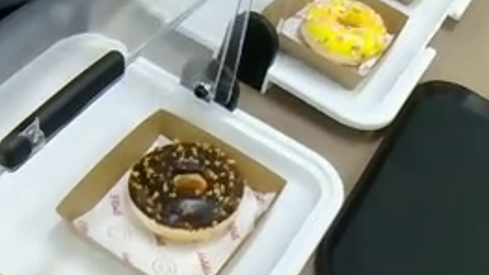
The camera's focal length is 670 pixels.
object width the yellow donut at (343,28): 0.091 m.
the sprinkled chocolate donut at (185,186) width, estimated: 0.090 m.
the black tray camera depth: 0.606 m.
